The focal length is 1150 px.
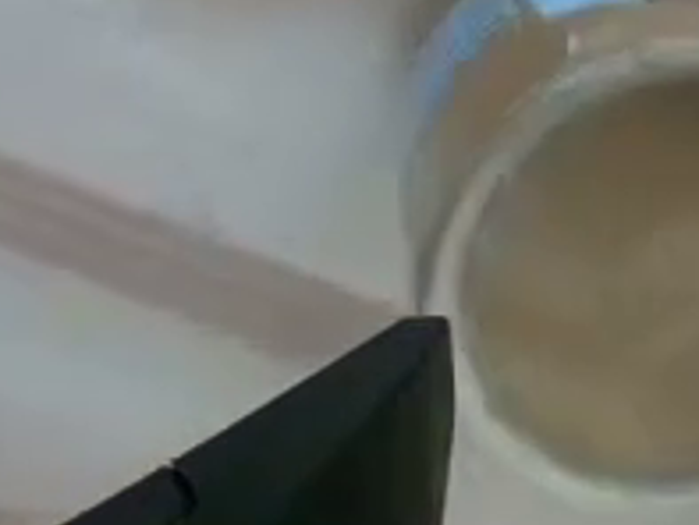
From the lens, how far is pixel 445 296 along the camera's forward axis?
0.127 meters

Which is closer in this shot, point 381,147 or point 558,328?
point 558,328

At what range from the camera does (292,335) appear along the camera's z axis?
0.829 feet

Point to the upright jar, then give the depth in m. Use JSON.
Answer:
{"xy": [672, 274], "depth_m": 0.128}

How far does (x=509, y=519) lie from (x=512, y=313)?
15.4cm

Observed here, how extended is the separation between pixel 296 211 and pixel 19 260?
5.3 centimetres

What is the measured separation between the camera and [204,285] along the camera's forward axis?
248 mm

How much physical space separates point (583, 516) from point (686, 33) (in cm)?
17.4

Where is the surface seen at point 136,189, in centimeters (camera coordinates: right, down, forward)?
(-3.9, -1.4, 24.0)

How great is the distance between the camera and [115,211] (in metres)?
0.242

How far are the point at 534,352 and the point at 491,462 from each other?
0.141m

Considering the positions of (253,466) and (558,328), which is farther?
(558,328)

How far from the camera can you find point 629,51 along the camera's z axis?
0.120 metres

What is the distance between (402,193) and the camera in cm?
24.0

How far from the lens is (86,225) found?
0.798ft

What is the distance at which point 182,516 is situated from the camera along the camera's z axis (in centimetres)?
7.3

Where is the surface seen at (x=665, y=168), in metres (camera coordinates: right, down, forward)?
(0.035, -0.010, 0.124)

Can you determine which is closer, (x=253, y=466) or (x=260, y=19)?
(x=253, y=466)
